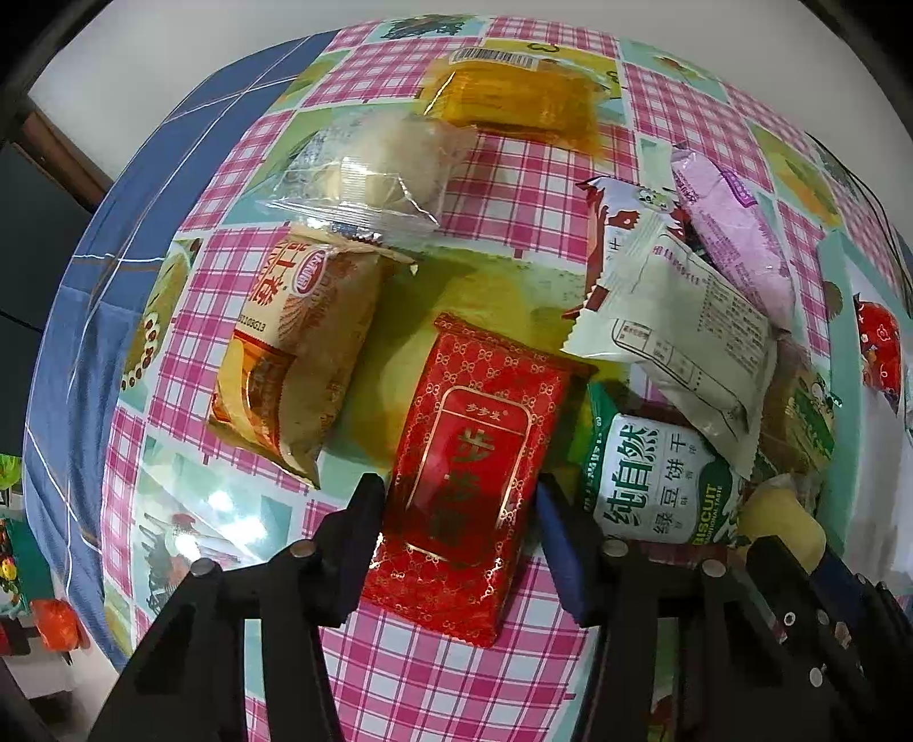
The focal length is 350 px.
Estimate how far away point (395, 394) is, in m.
0.136
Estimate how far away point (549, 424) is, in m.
0.114
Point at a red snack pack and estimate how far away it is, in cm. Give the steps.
Pixel: (483, 413)
Endpoints: (396, 456), (528, 503)
Span in pixels = sqrt((528 - 396)^2 + (503 - 456)^2) = 140 px
Actual span: about 4.8 cm
Distance from the camera = focal length * actual span / span in pixels = 350 * 4.8 / 140 = 12.0 cm
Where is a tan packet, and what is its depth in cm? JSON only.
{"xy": [302, 326], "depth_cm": 10.5}
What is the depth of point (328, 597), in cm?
6.5
